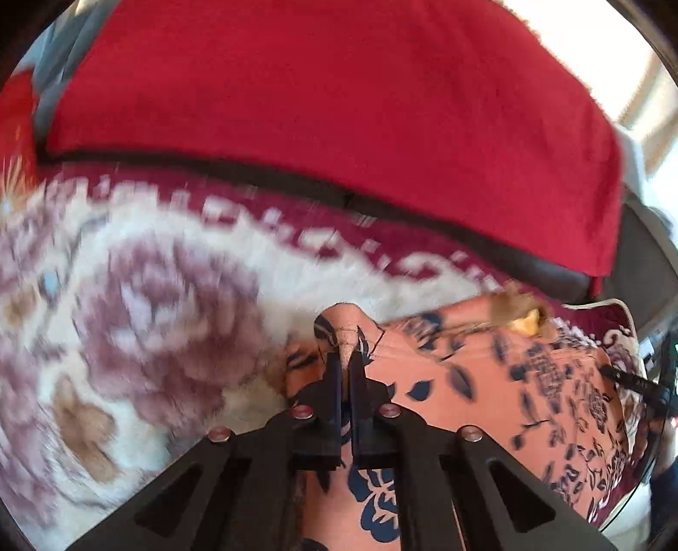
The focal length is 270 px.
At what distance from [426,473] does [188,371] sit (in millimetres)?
138

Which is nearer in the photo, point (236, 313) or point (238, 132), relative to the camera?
point (236, 313)

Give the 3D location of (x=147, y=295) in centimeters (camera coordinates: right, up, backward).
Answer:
(-12.8, -1.2, -14.2)

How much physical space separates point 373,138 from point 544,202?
28.8 centimetres

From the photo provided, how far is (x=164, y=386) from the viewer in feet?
0.391

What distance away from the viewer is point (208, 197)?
0.220 m

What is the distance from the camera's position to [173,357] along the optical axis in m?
0.132

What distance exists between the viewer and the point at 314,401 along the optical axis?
0.090m

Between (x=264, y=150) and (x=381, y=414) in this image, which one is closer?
(x=381, y=414)

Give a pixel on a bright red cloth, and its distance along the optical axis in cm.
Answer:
(341,102), 25.1 cm

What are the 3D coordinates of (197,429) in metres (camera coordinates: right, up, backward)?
(-0.080, -0.086, -0.115)

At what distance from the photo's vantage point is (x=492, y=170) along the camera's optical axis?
289mm

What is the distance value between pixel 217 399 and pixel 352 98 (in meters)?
0.310

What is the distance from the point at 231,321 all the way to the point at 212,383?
1.77 inches

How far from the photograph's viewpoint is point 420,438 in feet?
0.218

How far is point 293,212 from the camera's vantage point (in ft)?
0.825

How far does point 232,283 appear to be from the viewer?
182mm

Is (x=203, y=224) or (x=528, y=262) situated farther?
(x=528, y=262)
